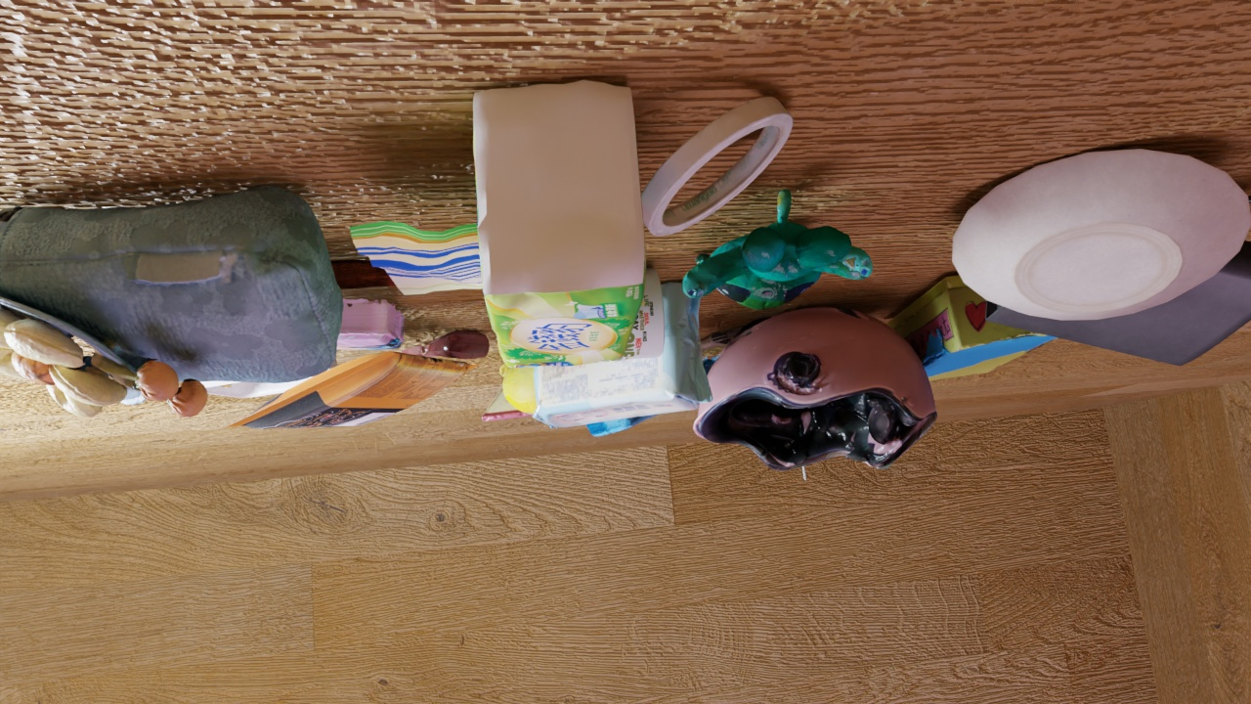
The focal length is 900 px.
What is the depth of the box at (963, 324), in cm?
96.9
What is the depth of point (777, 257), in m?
0.597
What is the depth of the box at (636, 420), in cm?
114.9
